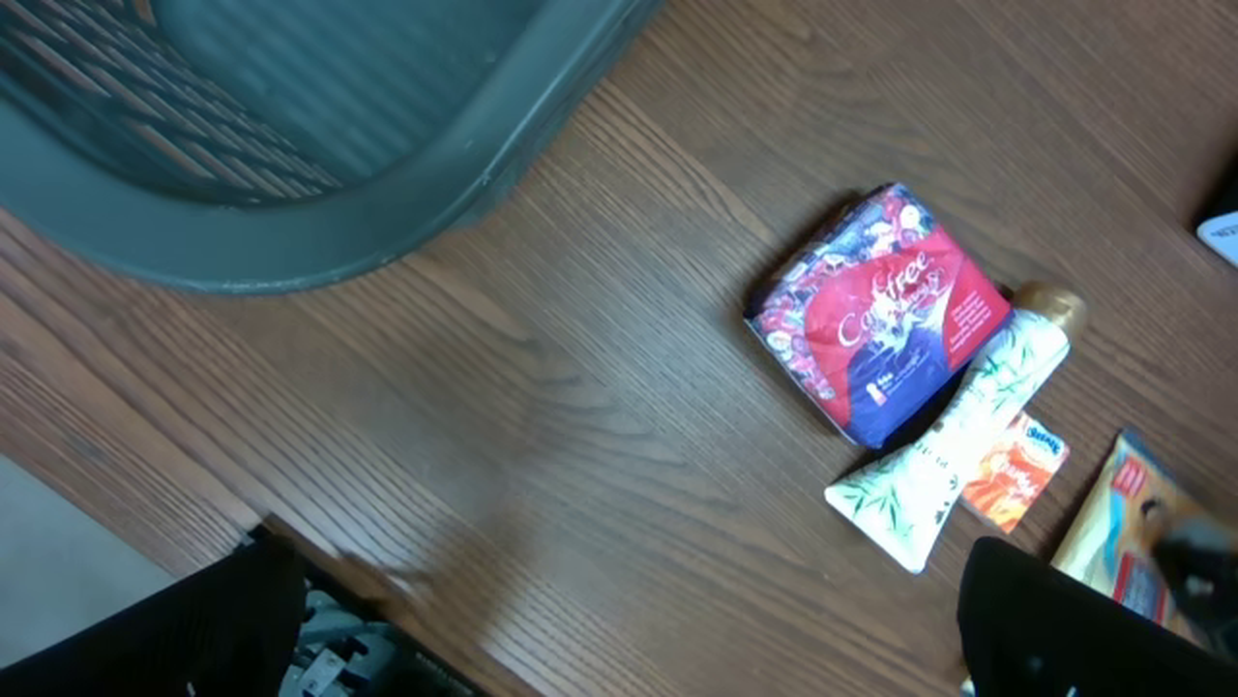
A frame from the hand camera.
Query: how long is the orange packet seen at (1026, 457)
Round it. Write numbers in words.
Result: seven centimetres
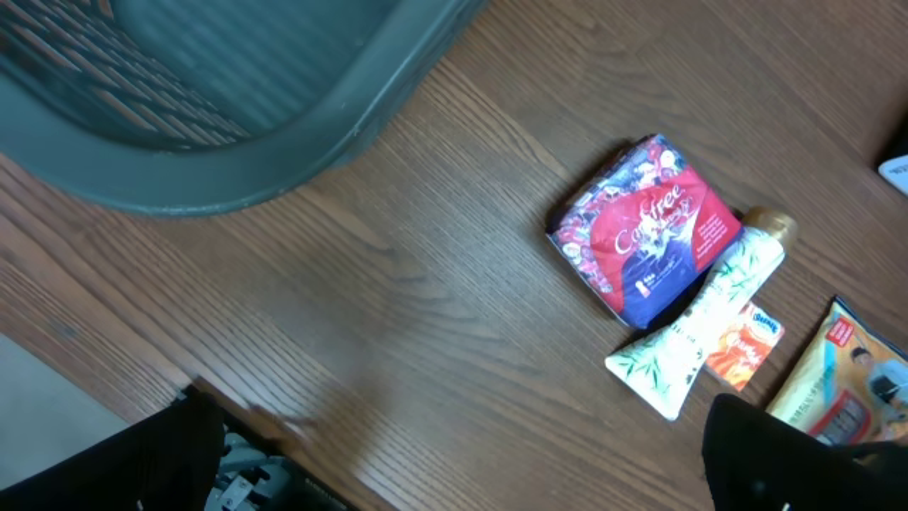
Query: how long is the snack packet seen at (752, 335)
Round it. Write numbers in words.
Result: seven centimetres
